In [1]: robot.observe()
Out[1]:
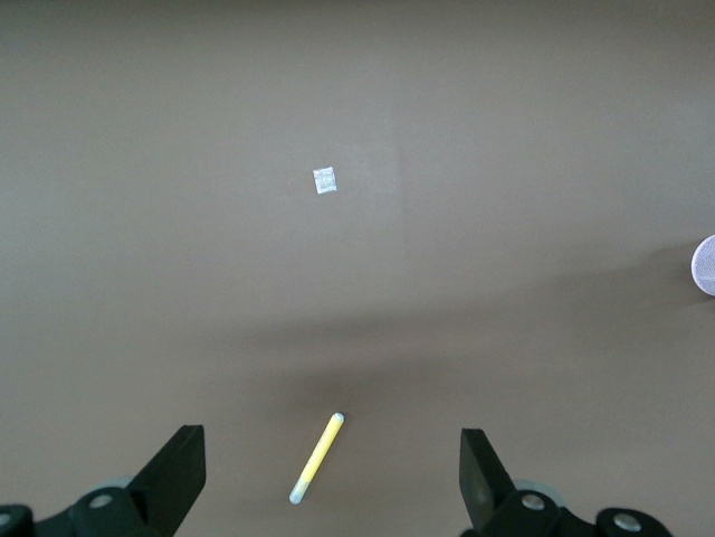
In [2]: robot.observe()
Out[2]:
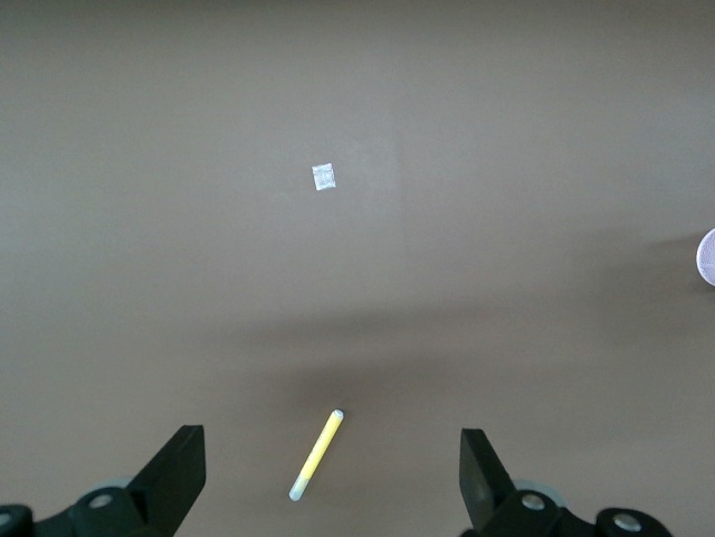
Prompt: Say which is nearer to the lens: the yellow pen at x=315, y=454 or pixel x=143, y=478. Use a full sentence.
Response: Of the yellow pen at x=315, y=454 and pixel x=143, y=478, the camera is closer to pixel x=143, y=478.

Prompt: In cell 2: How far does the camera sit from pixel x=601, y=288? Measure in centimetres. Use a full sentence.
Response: Looking through the camera, pixel x=601, y=288 is about 54.4 centimeters away.

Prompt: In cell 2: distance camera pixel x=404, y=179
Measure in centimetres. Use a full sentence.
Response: The distance from the camera to pixel x=404, y=179 is 53.0 centimeters.

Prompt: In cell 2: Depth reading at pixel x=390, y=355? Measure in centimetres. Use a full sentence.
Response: From where the picture was taken, pixel x=390, y=355 is about 55.3 centimeters away.

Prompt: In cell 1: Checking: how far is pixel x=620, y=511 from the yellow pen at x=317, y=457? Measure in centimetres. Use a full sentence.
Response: The yellow pen at x=317, y=457 lies at a distance from pixel x=620, y=511 of about 51.0 centimeters.

